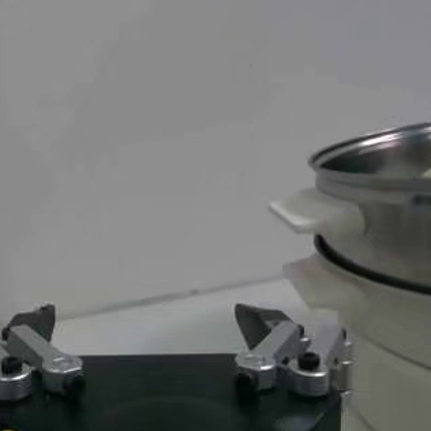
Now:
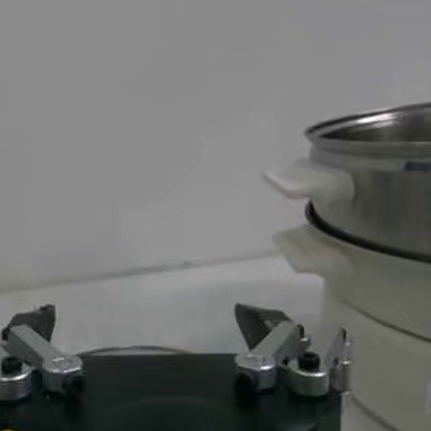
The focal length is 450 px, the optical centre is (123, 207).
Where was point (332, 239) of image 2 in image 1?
[344, 272]
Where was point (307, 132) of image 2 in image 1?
[311, 160]
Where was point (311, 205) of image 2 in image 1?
[320, 237]
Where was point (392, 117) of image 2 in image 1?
[396, 138]
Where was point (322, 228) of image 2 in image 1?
[333, 260]
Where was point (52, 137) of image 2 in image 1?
[54, 172]
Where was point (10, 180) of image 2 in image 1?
[14, 217]
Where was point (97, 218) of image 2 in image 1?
[103, 251]
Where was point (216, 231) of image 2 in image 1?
[224, 257]
